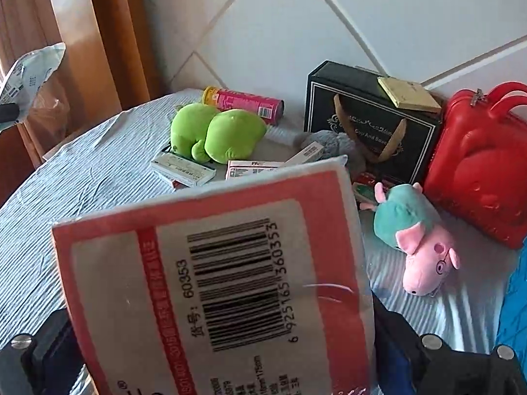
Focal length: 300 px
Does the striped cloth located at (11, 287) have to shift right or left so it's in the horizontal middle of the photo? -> Right.
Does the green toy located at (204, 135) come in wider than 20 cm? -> No.
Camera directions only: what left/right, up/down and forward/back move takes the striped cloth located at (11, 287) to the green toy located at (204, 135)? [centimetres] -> Right by 38.5 cm / up by 31.2 cm / forward by 15.2 cm.
